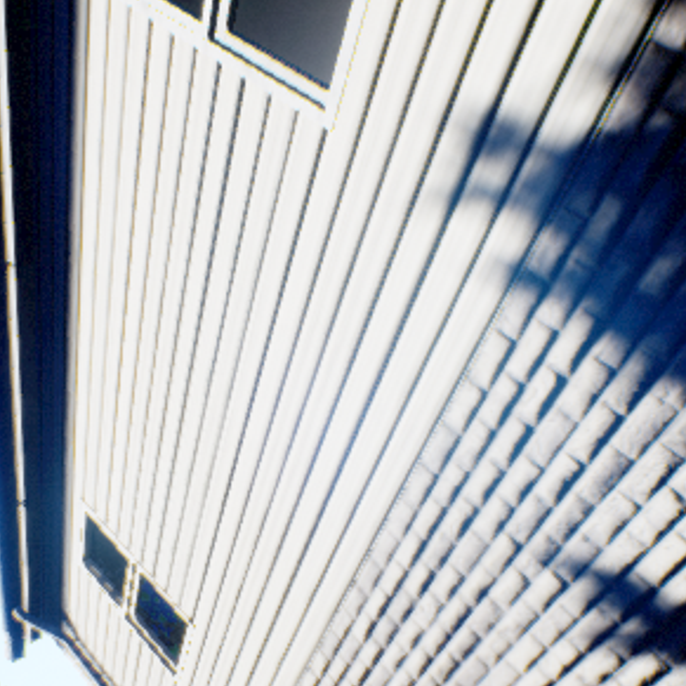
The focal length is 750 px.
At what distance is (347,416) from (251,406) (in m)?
0.72

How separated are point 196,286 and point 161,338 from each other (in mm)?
569

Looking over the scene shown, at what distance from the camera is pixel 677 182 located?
2.56 meters

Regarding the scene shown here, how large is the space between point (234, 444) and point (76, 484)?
2.50m

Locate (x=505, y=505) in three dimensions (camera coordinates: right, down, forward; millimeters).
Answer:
(672, 712, 3300)

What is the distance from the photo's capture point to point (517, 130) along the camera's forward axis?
2.82 metres

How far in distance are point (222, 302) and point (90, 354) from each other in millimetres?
1662

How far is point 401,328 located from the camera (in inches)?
133

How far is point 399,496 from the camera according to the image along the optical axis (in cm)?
369

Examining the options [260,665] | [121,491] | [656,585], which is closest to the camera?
[656,585]

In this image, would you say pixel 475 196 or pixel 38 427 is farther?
pixel 38 427

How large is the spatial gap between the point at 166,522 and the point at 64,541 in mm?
2155

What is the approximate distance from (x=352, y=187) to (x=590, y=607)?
1988 millimetres

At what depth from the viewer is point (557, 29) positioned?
2656 millimetres

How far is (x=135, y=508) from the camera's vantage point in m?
5.61

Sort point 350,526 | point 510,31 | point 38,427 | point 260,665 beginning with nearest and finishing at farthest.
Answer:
point 510,31 → point 350,526 → point 260,665 → point 38,427

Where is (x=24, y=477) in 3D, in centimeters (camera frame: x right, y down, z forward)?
(-299, 125, 659)

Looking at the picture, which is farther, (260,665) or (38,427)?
(38,427)

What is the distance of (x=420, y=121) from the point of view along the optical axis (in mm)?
3043

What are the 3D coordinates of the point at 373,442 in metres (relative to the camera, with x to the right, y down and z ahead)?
(0.13, 0.50, 3.69)

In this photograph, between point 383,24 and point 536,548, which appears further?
point 536,548

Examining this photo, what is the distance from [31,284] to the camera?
5445 mm

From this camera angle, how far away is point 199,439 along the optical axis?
15.4 feet
